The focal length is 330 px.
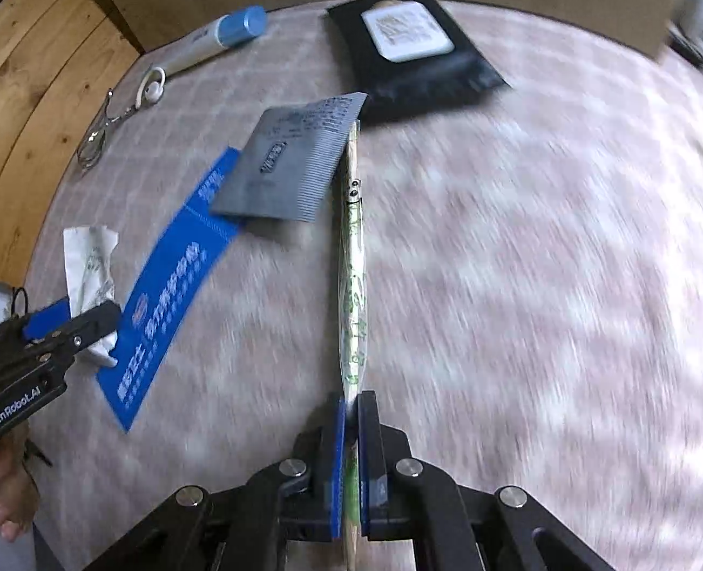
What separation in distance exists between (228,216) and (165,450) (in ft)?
0.41

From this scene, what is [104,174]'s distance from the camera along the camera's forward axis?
0.22m

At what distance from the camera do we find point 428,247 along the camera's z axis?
12.1 cm

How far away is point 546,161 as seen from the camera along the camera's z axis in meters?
0.12

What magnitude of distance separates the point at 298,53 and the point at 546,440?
9.88 inches

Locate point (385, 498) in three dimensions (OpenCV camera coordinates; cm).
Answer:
(0.8, 4.8, 6.4)

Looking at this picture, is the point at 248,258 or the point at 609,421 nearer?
the point at 609,421

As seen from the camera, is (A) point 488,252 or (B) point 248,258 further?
(B) point 248,258

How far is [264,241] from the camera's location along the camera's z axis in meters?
0.15

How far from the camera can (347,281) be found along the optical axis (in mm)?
124

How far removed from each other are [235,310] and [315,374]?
0.156ft

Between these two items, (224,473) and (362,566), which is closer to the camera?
(362,566)

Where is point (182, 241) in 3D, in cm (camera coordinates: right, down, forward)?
(-9.1, -2.5, 16.2)

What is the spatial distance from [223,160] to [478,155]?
13.4cm

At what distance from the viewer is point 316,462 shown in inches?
3.02

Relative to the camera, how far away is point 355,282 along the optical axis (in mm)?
123

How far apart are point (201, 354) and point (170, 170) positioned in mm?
126

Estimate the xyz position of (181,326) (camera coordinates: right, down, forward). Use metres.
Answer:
(-0.084, 0.019, 0.148)

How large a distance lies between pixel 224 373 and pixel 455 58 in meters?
0.19

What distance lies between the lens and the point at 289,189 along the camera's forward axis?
142mm

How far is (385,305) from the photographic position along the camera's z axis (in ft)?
0.39
